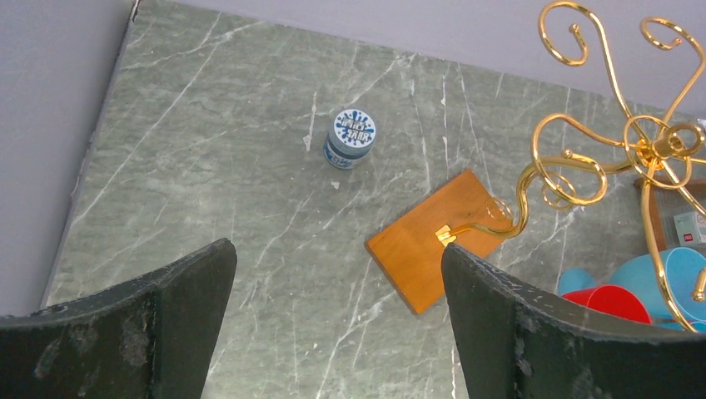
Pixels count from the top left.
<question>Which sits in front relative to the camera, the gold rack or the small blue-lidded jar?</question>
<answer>gold rack</answer>
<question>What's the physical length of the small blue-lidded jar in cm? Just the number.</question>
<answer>8.5</answer>
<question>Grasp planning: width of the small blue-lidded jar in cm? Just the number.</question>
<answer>5.8</answer>
